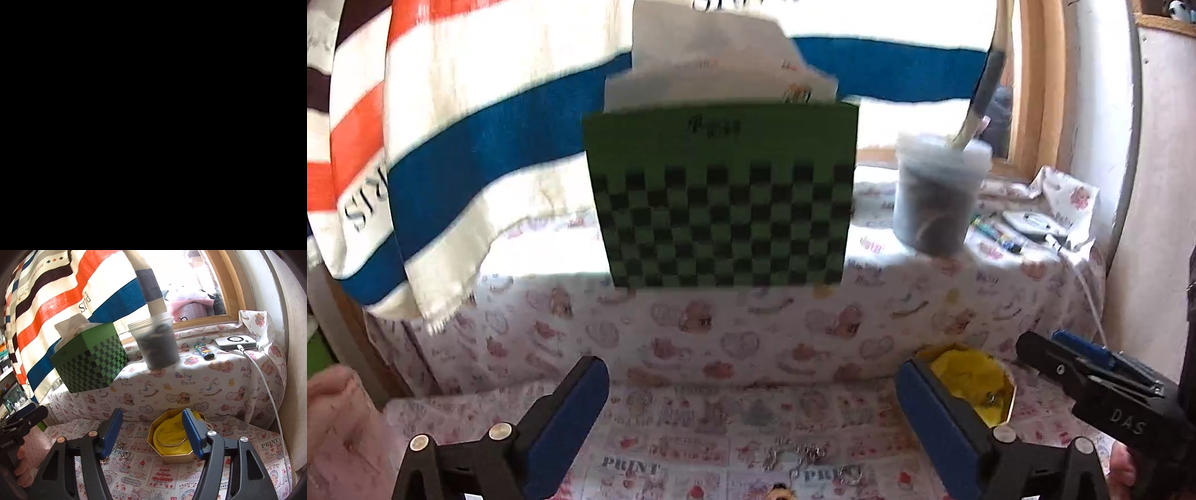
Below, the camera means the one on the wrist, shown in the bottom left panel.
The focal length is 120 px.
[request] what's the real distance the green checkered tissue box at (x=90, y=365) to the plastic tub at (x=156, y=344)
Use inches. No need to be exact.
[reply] The distance is about 6 inches.
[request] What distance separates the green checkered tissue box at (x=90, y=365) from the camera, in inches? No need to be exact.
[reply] It's 9 inches away.
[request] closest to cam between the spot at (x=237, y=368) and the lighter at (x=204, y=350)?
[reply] The spot at (x=237, y=368) is nearer.
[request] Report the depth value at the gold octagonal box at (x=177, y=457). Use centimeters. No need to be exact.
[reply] The depth is 16 centimeters.
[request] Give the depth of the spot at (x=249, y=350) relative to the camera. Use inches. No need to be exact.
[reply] 7 inches, roughly.
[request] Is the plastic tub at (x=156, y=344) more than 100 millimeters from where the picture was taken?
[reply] yep
